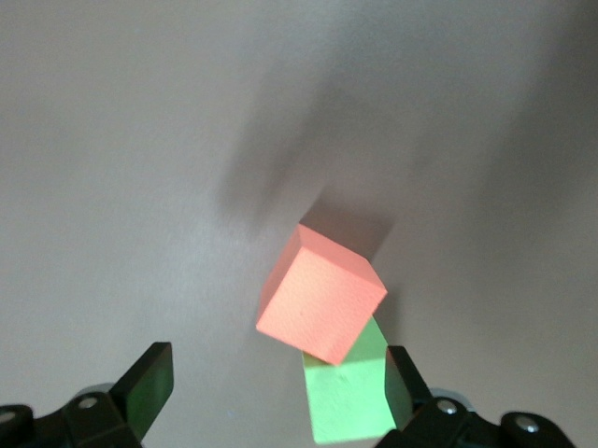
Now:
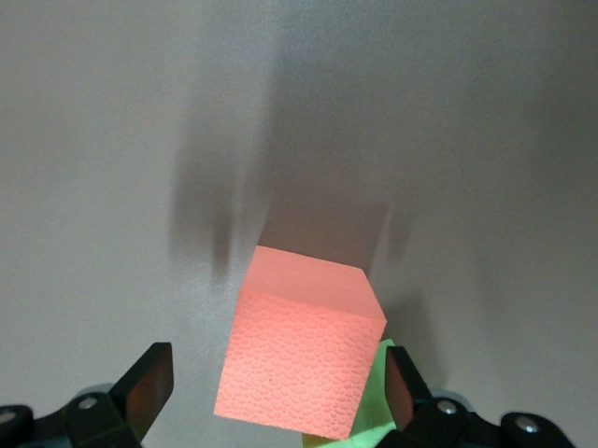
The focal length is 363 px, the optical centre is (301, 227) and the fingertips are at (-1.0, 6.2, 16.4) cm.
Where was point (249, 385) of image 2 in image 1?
[286, 312]
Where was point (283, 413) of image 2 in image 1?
[302, 337]
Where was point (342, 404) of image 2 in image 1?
[342, 340]
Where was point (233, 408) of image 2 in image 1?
[270, 327]
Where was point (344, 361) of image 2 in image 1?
[352, 311]
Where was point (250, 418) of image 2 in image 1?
[279, 337]
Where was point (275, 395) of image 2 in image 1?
[301, 324]
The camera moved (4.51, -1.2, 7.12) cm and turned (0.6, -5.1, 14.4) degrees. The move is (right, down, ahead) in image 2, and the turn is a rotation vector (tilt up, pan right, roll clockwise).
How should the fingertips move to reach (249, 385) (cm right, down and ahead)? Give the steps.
Match in image 1: (286, 312)
Lens distortion: small
Without the rotation = (286, 312) rotated by (-0.6, 5.1, -14.4) degrees = (340, 313)
Disparity in x = 340 - 249 = 91 px
Pixels from centre = 340 - 301 = 39 px
Depth = (focal length × move right - pixels from centre × move ahead) / disparity = (363 × 4.51 - 39 × 7.12) / 91 = (1637.13 - 277.68) / 91 = 1359.45 / 91 = 14.9 cm
Right of the camera = (x - centre x) × depth / focal length = (249 - 301) × 14.9 / 363 = -2.1 cm
Down from the camera = (y - centre y) × depth / focal length = (385 - 227) × 14.9 / 363 = 6.5 cm
Offset = (right, down, depth) - fingertips = (-2.1, 6.5, 14.9) - (-1.0, 6.2, 16.4) = (-1.1, 0.3, -1.5) cm
Would closing now pinch that exact spot? yes
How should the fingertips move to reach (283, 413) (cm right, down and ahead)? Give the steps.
Match in image 1: (302, 337)
Lens distortion: small
Without the rotation = (302, 337) rotated by (-0.6, 5.1, -14.4) degrees = (362, 334)
Disparity in x = 362 - 283 = 79 px
Pixels from centre = 362 - 301 = 61 px
Depth = (focal length × move right - pixels from centre × move ahead) / disparity = (363 × 4.51 - 61 × 7.12) / 79 = (1637.13 - 434.32) / 79 = 1202.81 / 79 = 15.2 cm
Right of the camera = (x - centre x) × depth / focal length = (283 - 301) × 15.2 / 363 = -0.8 cm
Down from the camera = (y - centre y) × depth / focal length = (413 - 227) × 15.2 / 363 = 7.8 cm
Offset = (right, down, depth) - fingertips = (-0.8, 7.8, 15.2) - (-1.0, 6.2, 16.4) = (0.2, 1.6, -1.2) cm
Would closing now pinch that exact spot? maybe
